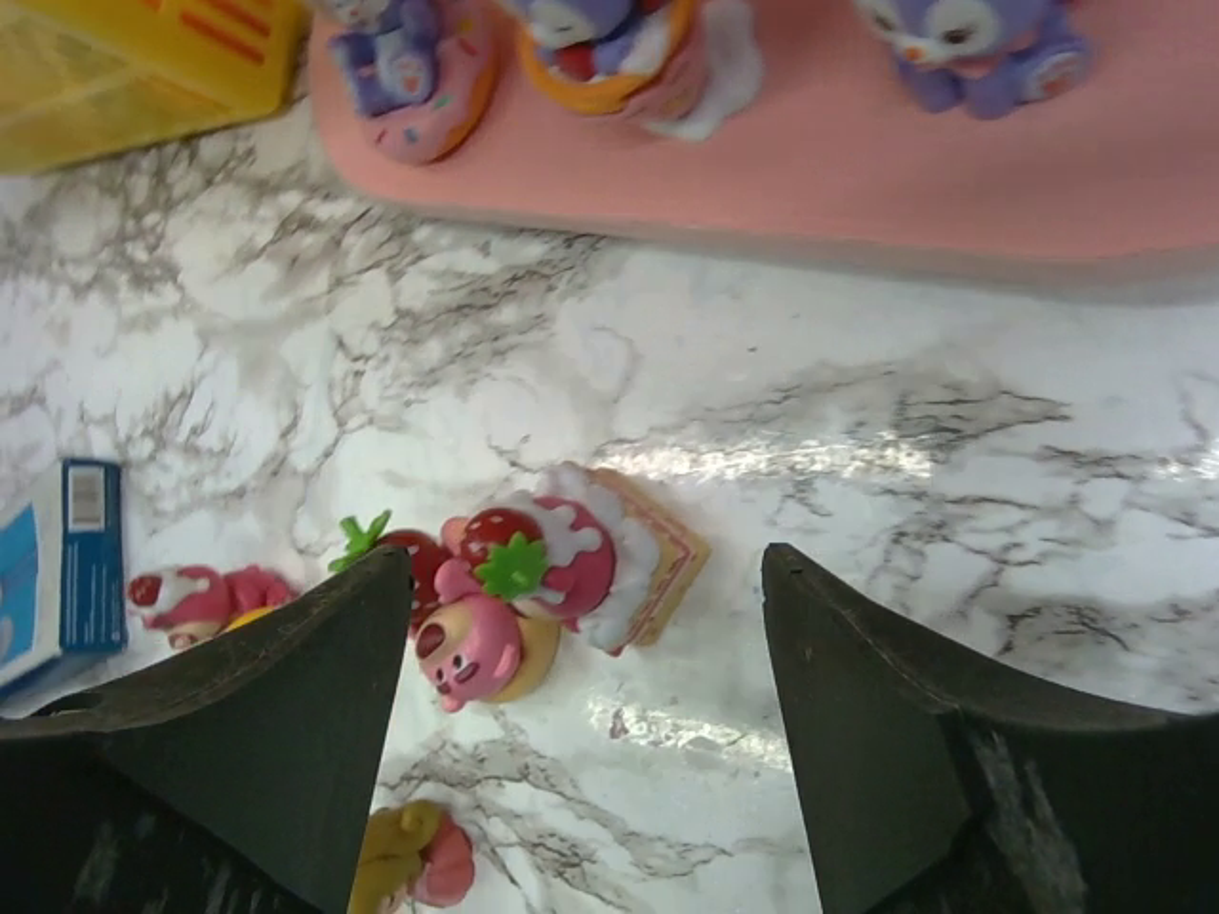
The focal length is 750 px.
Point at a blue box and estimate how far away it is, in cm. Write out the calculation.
Position in the image: (61, 537)
Endpoints: (63, 461), (63, 678)
Size in pixels = 678 - 461 = 217 px
Real size ≈ 12.5 cm
Depth = focal length × real size / size in pixels = 750 × 12.5 / 217 = 43.2 cm
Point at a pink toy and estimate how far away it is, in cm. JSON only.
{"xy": [183, 600], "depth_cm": 29.8}
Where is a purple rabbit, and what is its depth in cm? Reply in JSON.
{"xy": [993, 56], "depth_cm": 14.5}
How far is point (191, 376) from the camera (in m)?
0.412
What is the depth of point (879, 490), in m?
0.198
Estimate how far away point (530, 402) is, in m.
0.269
